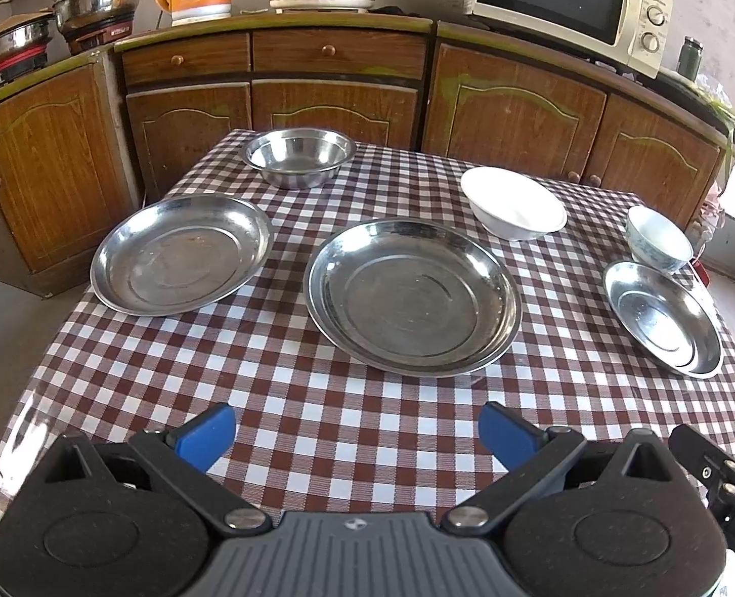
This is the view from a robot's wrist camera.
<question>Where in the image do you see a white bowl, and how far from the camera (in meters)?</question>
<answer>[514, 202], 0.52 metres</answer>
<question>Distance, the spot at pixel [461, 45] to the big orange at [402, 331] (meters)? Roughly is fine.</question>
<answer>not found</answer>
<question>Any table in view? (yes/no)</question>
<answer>yes</answer>
